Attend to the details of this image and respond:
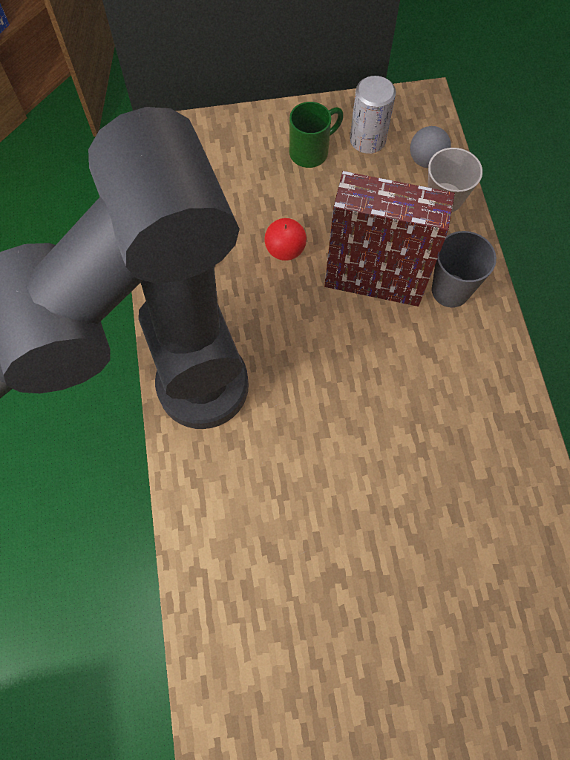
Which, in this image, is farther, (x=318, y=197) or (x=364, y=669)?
(x=318, y=197)

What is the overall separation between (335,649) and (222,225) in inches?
23.97

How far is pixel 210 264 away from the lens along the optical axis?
66.1 centimetres

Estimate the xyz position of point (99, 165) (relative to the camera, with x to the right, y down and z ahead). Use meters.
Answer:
(-0.166, -0.191, 0.617)

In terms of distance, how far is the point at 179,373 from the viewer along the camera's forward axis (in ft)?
2.804

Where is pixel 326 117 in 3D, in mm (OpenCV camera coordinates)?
(71, -450, 1185)

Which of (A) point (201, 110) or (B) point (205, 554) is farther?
(A) point (201, 110)

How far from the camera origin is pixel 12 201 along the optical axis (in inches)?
79.56

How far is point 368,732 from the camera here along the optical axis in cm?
89.7

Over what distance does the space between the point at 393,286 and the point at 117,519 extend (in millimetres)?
961

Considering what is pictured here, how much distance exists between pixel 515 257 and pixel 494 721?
1.371 m

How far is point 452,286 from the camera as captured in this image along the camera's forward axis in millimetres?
1052

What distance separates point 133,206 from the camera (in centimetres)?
58.2

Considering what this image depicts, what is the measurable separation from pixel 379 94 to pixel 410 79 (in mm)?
1195

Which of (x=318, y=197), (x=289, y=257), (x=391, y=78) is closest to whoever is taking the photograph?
(x=289, y=257)

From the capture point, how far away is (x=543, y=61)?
2.225 metres

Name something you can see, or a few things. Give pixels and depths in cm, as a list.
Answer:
- cup [454,173]: 119.1 cm
- can [372,113]: 114.6 cm

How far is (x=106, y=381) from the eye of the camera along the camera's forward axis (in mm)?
1812
